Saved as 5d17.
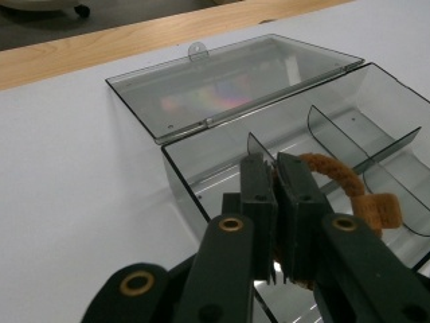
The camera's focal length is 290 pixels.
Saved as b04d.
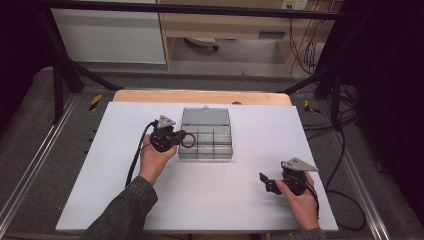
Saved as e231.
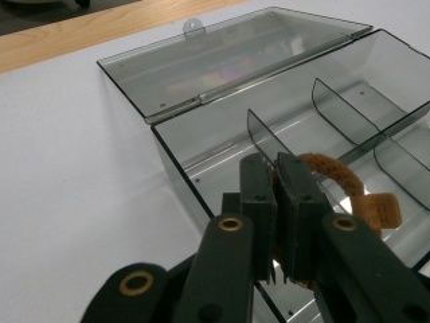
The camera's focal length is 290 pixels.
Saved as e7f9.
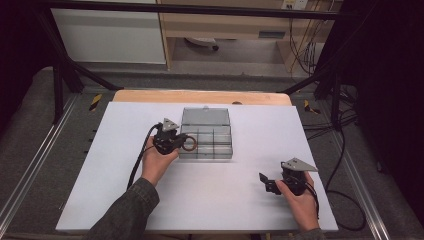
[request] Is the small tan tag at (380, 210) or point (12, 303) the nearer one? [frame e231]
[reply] Closer: the small tan tag at (380, 210)
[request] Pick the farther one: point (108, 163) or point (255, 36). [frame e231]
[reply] I'd go with point (255, 36).
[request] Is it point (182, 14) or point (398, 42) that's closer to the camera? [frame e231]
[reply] The closer one is point (398, 42).
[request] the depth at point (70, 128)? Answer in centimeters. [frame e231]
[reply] About 21.0 cm.
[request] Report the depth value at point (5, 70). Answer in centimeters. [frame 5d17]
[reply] It's roughly 30.0 cm from the lens.
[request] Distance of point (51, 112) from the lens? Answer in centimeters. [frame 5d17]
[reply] Point (51, 112) sits about 23.8 cm away.
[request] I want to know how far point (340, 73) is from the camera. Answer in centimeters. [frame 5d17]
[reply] Approximately 21.1 cm.
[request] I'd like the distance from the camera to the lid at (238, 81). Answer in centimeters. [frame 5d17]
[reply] Roughly 24.4 cm from the viewpoint.
